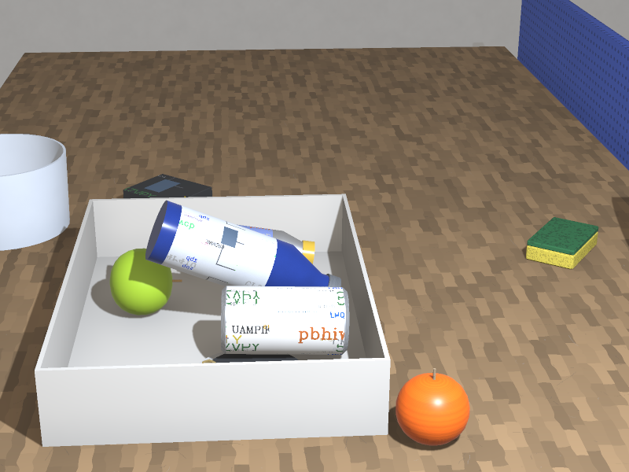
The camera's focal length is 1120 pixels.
Question: Give your best guess for how wide the bottle at pixel (228, 252) is.
a. 8.7 inches
b. 2.2 inches
c. 4.4 inches
Answer: b. 2.2 inches

Question: What gripper opening do I need for the can?
a. 0.3 inches
b. 2.6 inches
c. 0.5 inches
d. 1.2 inches
Answer: b. 2.6 inches

Question: What size is the can along its longest edge?
a. 4.7 inches
b. 3.1 inches
c. 2.1 inches
d. 7.2 inches
Answer: a. 4.7 inches

Question: Estimate how far from the lens the bottle at pixel (228, 252) is.
a. 71.8 inches
b. 15.5 inches
c. 25.8 inches
d. 43.1 inches
Answer: d. 43.1 inches

Question: Between the bottle at pixel (228, 252) and the can at pixel (285, 320), what's the distance?
a. 3.7 inches
b. 14.0 inches
c. 7.2 inches
Answer: a. 3.7 inches

